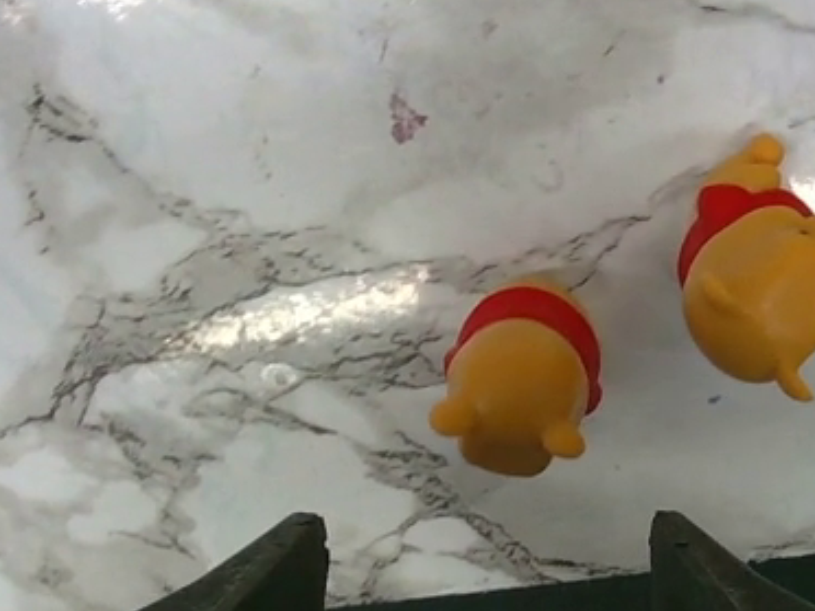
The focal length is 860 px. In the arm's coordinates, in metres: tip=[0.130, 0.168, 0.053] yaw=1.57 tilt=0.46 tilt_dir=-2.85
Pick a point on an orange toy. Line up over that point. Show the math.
Orange toy: pixel (765, 263)
Going straight down, the gripper lands at: (520, 431)
Error right in the image ≈ 0.042 m
Error up in the image ≈ 0.049 m
Image right, in the arm's axes = (cos(yaw), sin(yaw)) = (cos(1.57), sin(1.57)) = (0.001, 1.000)
Image up, in the arm's axes = (-sin(yaw), cos(yaw)) = (-1.000, 0.001)
Move = error right * image right + error up * image up = 0.042 * (0.001, 1.000) + 0.049 * (-1.000, 0.001) = (-0.049, 0.042) m
New position = tip + move = (0.130, 0.168) + (-0.049, 0.042) = (0.081, 0.210) m
Distance to move = sqrt((-0.049)^2 + 0.042^2) = 0.065 m
Lined up to begin with (within 0.02 m)? 0.065 >= 0.02, so no
